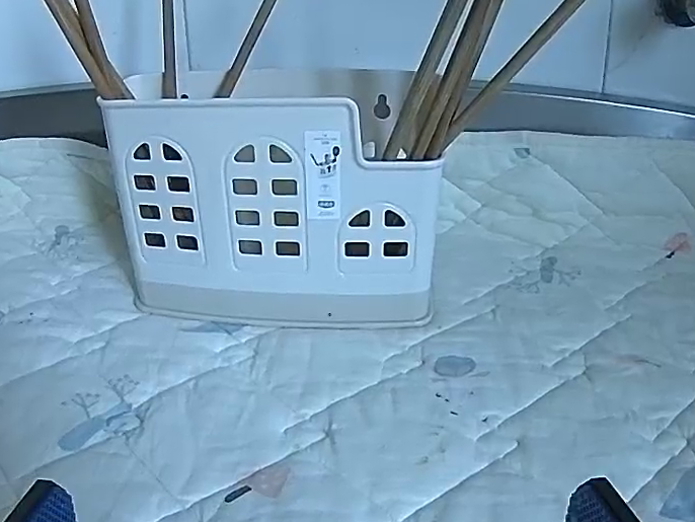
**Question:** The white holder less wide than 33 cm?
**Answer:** Yes.

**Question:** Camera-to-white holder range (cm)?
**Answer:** About 34.5 cm.

